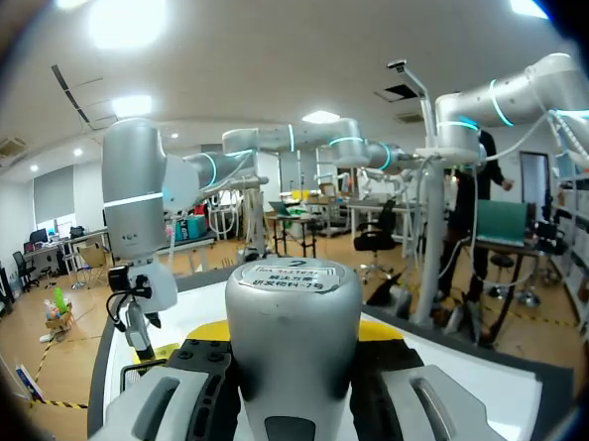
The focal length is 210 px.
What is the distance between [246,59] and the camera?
1.872 meters

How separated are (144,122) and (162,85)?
2832 mm

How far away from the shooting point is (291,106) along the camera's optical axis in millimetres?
3468

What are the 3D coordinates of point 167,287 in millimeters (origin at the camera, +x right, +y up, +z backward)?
(-197, -101, -268)

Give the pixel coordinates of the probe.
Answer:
(294, 323)

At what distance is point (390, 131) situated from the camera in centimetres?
455.9

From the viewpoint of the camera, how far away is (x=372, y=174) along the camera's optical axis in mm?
3687

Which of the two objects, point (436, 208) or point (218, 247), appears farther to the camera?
point (218, 247)

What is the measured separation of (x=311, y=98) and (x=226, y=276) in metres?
3.377

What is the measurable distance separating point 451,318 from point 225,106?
13.096 feet

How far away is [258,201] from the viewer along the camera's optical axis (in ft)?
8.017

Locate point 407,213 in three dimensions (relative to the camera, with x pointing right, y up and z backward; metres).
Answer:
(1.659, 0.119, -2.791)

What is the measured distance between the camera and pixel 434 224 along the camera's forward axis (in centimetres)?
86.6

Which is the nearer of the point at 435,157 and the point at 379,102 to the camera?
the point at 435,157

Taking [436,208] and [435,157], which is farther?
[436,208]

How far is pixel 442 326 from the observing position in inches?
34.23

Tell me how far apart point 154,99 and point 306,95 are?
2.420 m

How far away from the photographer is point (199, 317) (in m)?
0.460
